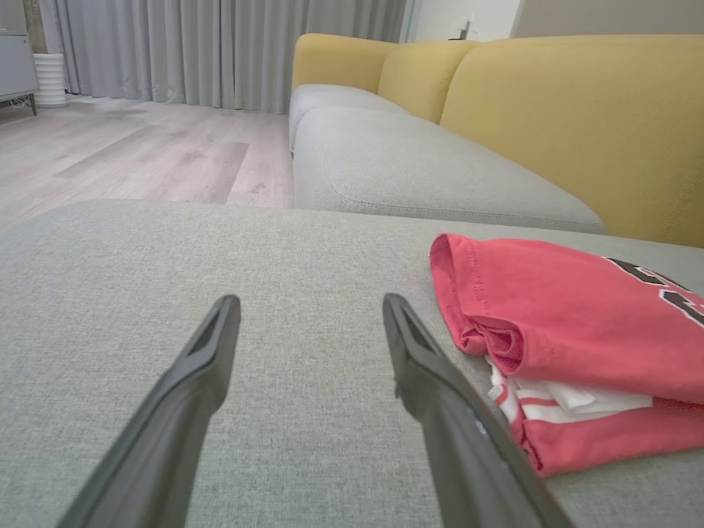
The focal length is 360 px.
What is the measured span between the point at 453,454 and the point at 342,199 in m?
0.572

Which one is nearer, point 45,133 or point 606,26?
point 606,26

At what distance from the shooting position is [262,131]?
2588mm

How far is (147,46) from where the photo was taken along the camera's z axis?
2980mm

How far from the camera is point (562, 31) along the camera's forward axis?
1376 millimetres

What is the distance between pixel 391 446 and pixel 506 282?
0.449ft

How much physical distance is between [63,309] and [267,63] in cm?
360.5

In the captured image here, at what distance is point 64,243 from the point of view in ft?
0.919

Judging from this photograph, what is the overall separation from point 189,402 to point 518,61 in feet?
4.360

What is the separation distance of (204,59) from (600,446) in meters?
3.813

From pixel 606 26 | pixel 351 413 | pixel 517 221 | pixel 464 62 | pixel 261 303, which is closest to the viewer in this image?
pixel 351 413

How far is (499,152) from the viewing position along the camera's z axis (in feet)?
3.790

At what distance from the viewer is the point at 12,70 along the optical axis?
6.174ft

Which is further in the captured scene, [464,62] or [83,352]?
[464,62]

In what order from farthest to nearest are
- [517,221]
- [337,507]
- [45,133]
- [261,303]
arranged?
[45,133]
[517,221]
[261,303]
[337,507]

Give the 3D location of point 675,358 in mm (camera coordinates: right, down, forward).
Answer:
(187, 55, 217)

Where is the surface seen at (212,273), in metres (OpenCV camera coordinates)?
(-0.107, 0.007, 0.264)

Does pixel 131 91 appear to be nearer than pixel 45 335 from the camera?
No

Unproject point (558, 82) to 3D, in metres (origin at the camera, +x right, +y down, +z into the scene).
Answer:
(0.511, -0.452, 0.948)

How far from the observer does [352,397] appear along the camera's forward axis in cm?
18.8

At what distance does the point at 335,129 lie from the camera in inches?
39.80

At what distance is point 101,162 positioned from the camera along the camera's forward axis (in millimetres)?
1547

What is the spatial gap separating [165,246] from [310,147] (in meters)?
0.754
